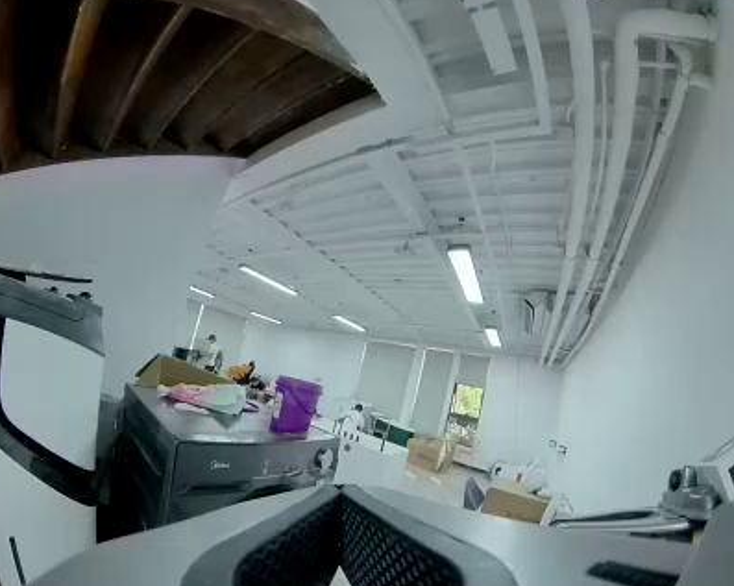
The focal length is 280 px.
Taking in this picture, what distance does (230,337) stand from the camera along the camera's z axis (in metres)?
4.61

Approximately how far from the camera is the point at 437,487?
10.935 ft

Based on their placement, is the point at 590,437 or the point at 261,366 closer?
the point at 590,437

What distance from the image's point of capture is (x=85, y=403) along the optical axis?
15.63 inches

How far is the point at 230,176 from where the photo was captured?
1986mm

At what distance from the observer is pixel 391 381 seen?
4471 millimetres

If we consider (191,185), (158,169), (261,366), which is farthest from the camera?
(261,366)

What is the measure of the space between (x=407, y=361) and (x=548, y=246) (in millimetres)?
2851

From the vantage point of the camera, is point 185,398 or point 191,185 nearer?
point 185,398

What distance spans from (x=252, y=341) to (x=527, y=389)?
4965 mm

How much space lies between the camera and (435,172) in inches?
81.33

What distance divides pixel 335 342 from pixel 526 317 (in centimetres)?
297.9

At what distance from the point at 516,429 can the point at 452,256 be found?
3.57m

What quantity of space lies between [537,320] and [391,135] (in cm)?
302.7

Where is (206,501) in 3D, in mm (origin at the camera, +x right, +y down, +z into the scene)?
(-348, 447, 440)

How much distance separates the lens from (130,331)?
1.37 meters

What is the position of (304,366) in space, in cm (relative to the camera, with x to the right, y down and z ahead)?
(-108.8, 127.4, 464.6)

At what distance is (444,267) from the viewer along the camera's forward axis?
2.86 m

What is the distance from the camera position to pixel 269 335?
192.94 inches

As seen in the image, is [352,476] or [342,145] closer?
[342,145]

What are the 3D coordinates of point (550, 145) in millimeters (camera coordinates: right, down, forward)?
(1103, -923, 1527)

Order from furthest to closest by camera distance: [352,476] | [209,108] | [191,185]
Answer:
[352,476]
[191,185]
[209,108]

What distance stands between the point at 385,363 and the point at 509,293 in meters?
2.25
